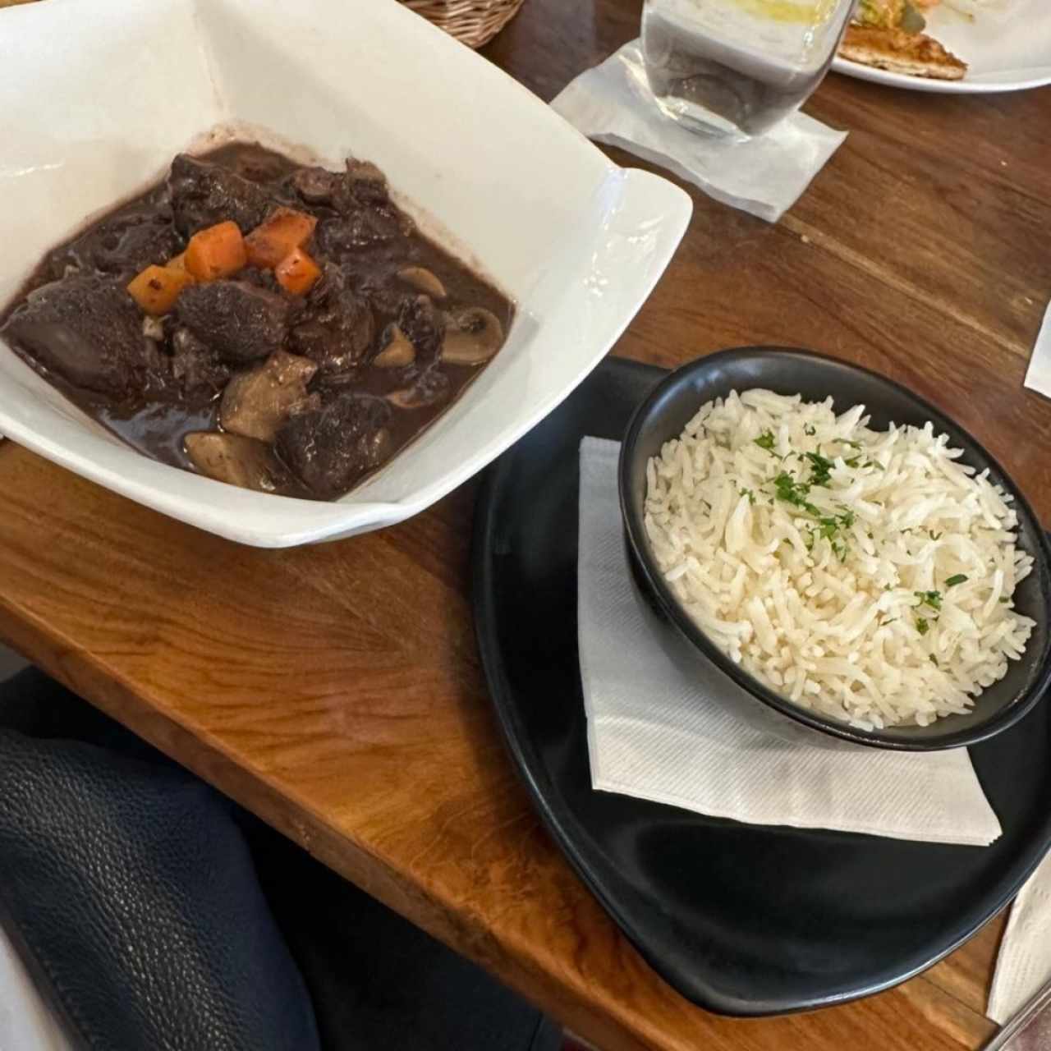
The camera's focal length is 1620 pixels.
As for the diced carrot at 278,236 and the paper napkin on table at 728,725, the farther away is the diced carrot.
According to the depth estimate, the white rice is 452 mm from the camera.
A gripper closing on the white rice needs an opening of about 116 mm.
